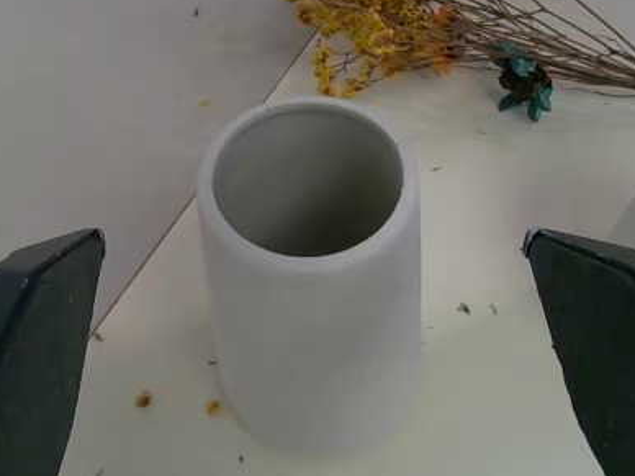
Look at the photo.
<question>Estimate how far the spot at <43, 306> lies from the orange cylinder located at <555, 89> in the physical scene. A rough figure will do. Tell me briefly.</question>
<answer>I can't tell, because I don't see any orange cylinder.</answer>
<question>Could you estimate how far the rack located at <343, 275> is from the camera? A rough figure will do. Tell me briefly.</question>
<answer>The camera can't see the rack from here.</answer>
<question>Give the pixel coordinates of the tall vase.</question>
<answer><308, 273></answer>
